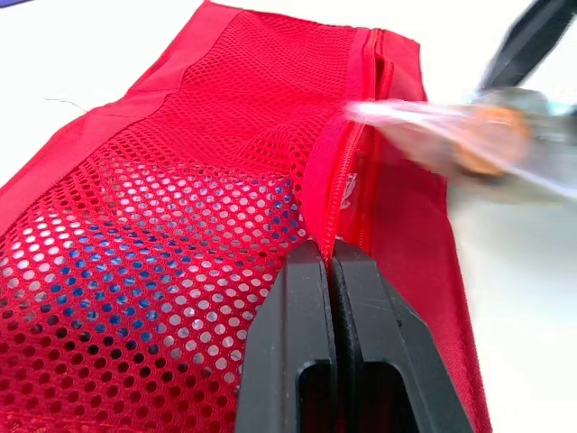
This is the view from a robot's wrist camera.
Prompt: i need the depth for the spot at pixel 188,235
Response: about 11.3 centimetres

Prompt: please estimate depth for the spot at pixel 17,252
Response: about 10.3 centimetres

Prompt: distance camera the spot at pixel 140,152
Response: about 13.8 centimetres

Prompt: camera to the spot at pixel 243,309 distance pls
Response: about 9.9 centimetres

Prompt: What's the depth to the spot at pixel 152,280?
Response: about 10.1 centimetres

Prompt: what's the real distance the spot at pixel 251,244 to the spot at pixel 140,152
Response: about 6.3 centimetres

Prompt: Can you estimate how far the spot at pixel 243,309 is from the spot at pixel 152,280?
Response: about 2.8 centimetres

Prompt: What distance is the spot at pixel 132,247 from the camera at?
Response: about 10.8 centimetres

